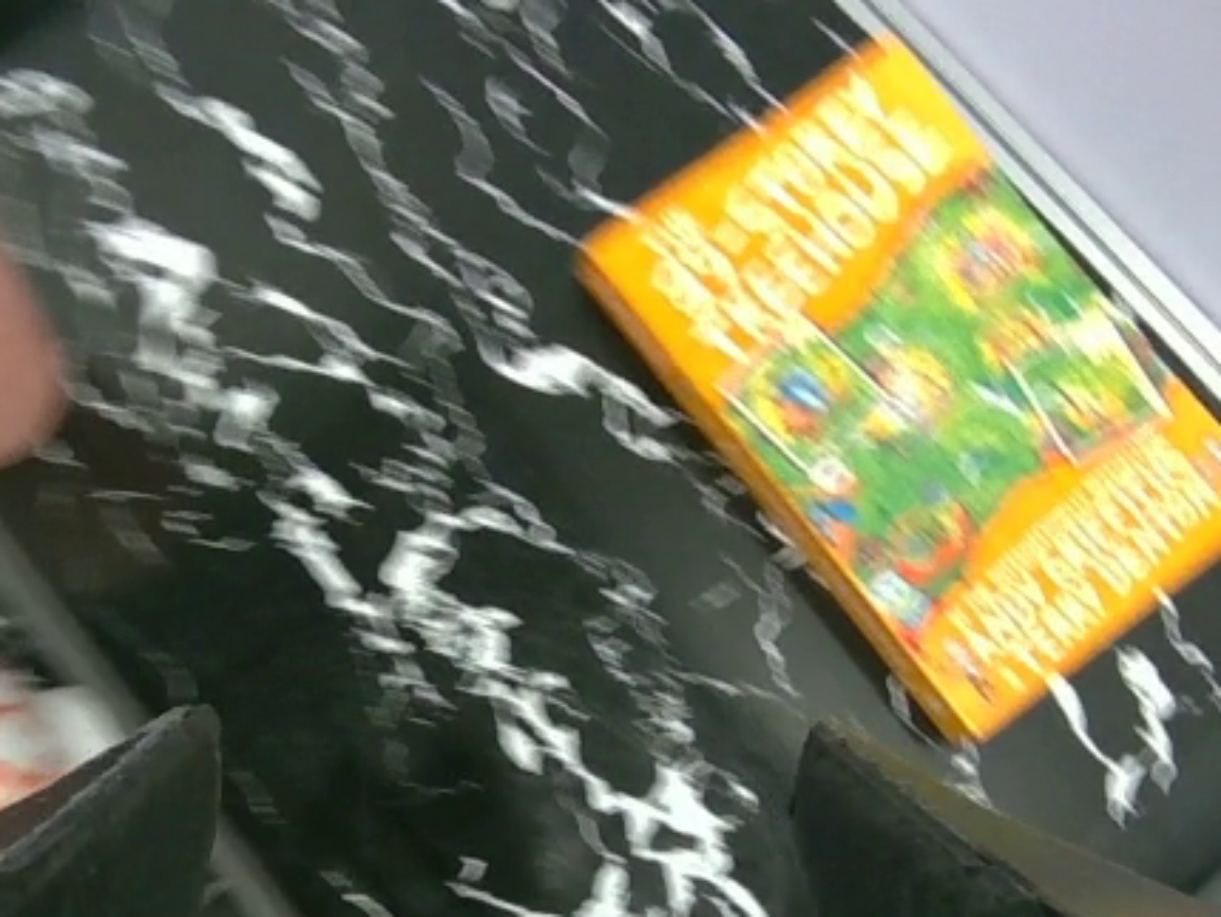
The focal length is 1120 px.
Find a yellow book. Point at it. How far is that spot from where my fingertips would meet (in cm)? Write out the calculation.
Where the fingertips would meet: at (497, 750), depth ≈ 14.9 cm
Yellow book: at (969, 438), depth ≈ 35.3 cm
Ahead = object depth - fingertip depth = 35.3 - 14.9 = 20.4 cm
Right of the fingertips ≈ 14.8 cm
Down from the fingertips ≈ -7.3 cm
Straight-line distance = √(ahead² + right² + down²) = √(20.4² + 14.8² + (-7.3)²) = 26.2 cm
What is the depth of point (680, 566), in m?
0.366
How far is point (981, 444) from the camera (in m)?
0.353
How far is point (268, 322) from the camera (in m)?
0.378
